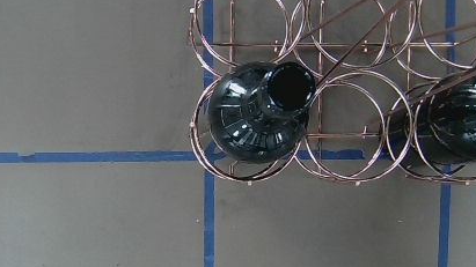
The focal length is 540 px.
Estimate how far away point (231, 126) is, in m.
0.37
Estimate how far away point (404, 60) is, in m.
0.53
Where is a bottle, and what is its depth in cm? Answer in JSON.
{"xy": [260, 101], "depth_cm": 30.2}
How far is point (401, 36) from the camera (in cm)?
52.6
